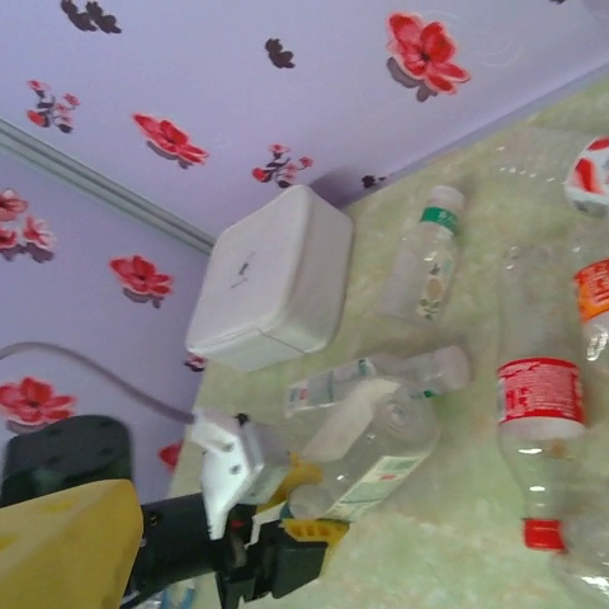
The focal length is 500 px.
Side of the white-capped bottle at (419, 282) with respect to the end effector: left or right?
right
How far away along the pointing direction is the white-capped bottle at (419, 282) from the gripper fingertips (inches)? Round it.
about 16 in
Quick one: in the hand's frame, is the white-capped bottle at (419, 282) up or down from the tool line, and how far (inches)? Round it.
down: 5 in
